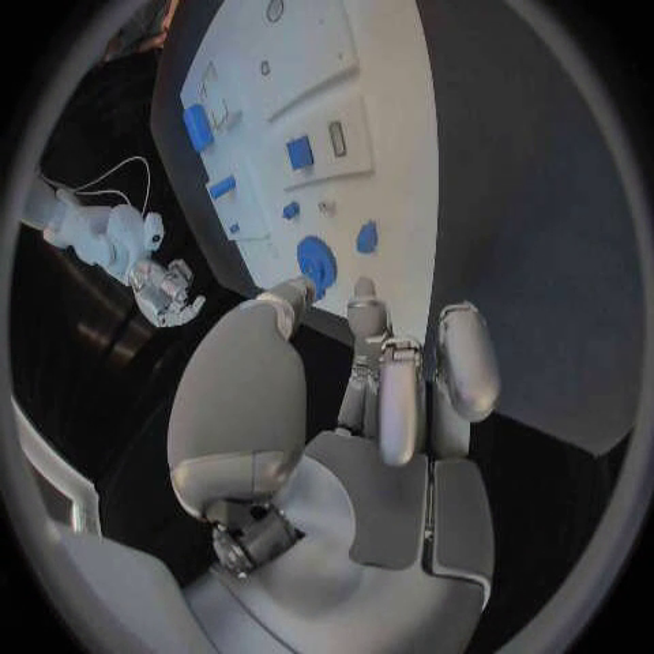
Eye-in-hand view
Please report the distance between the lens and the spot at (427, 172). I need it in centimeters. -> roughly 10.8 cm
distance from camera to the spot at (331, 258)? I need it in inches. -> roughly 8.6 in
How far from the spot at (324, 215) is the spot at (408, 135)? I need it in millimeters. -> roughly 112 mm
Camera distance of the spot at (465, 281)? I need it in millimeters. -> roughly 145 mm
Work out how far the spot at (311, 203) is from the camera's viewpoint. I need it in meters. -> roughly 0.190 m
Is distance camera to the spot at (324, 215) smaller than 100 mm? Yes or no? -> no
